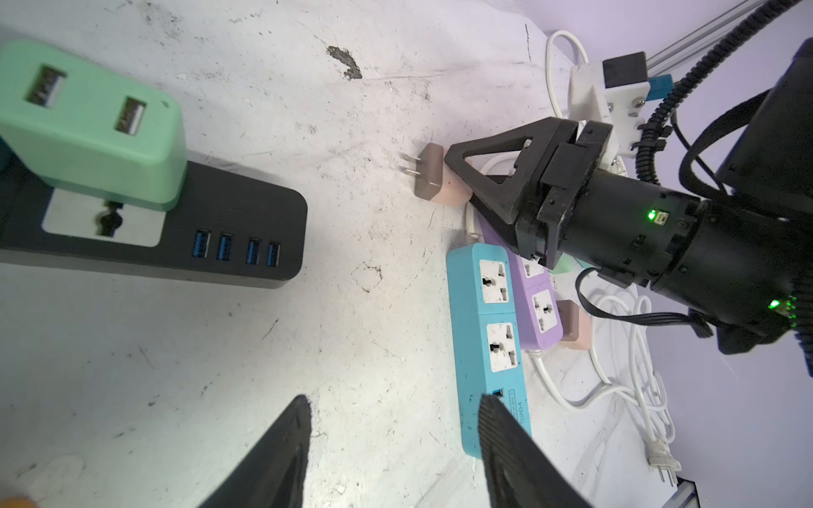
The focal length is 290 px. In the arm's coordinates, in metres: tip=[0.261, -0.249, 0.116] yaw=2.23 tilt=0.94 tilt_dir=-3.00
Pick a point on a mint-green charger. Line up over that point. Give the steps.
Mint-green charger: at (87, 118)
Going straight down, the gripper lands at: (304, 386)
Error right in the image ≈ -0.095 m
Error up in the image ≈ 0.080 m
Image right, in the arm's axes = (cos(yaw), sin(yaw)) = (cos(2.23), sin(2.23)) = (-0.612, 0.790)
Image up, in the arm's axes = (-sin(yaw), cos(yaw)) = (-0.790, -0.612)
Move = error right * image right + error up * image up = -0.095 * (-0.612, 0.790) + 0.080 * (-0.790, -0.612) = (-0.005, -0.124) m
Goal = tip + move = (0.261, -0.249) + (-0.005, -0.124) = (0.256, -0.373) m
Length of the move = sqrt((-0.005)^2 + (-0.124)^2) = 0.124 m
Lined up before the move (within 0.02 m)? 0.124 >= 0.02, so no
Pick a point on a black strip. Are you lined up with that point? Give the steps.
Black strip: at (175, 237)
Going straight down, the gripper lands at: (304, 386)
Error right in the image ≈ -0.073 m
Error up in the image ≈ 0.064 m
Image right, in the arm's axes = (cos(yaw), sin(yaw)) = (cos(2.23), sin(2.23)) = (-0.612, 0.790)
Image up, in the arm's axes = (-sin(yaw), cos(yaw)) = (-0.790, -0.612)
Move = error right * image right + error up * image up = -0.073 * (-0.612, 0.790) + 0.064 * (-0.790, -0.612) = (-0.006, -0.097) m
Goal = tip + move = (0.261, -0.249) + (-0.006, -0.097) = (0.255, -0.346) m
Length of the move = sqrt((-0.006)^2 + (-0.097)^2) = 0.097 m
Lined up (within 0.02 m)? 0.097 >= 0.02, so no
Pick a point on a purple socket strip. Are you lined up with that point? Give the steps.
Purple socket strip: at (543, 308)
Going straight down, the gripper lands at: (304, 386)
Error right in the image ≈ 0.217 m
Error up in the image ≈ 0.053 m
Image right, in the arm's axes = (cos(yaw), sin(yaw)) = (cos(2.23), sin(2.23)) = (-0.612, 0.790)
Image up, in the arm's axes = (-sin(yaw), cos(yaw)) = (-0.790, -0.612)
Move = error right * image right + error up * image up = 0.217 * (-0.612, 0.790) + 0.053 * (-0.790, -0.612) = (-0.175, 0.139) m
Goal = tip + move = (0.261, -0.249) + (-0.175, 0.139) = (0.086, -0.110) m
Length of the move = sqrt((-0.175)^2 + 0.139^2) = 0.223 m
Lined up (within 0.02 m)? 0.223 >= 0.02, so no
